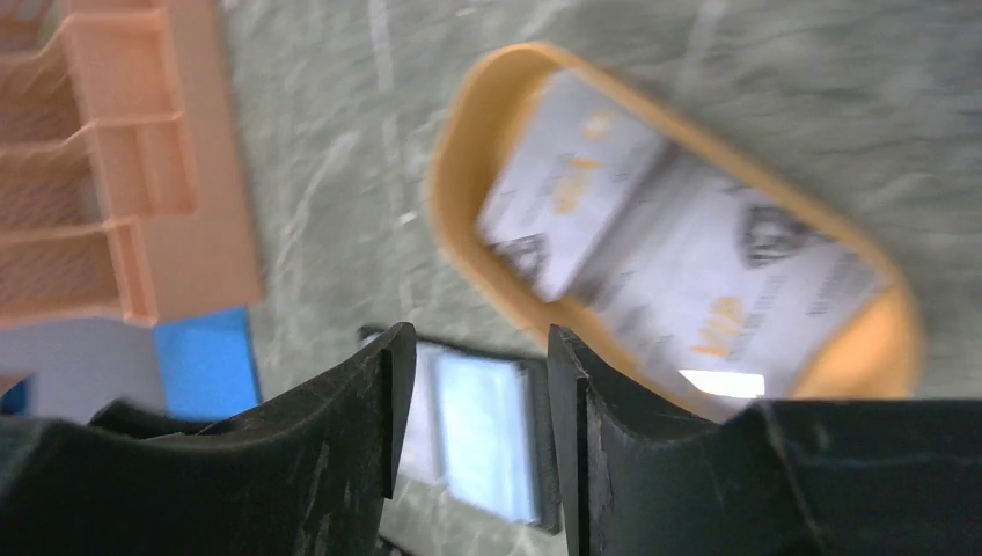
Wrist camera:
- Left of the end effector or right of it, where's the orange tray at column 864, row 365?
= right
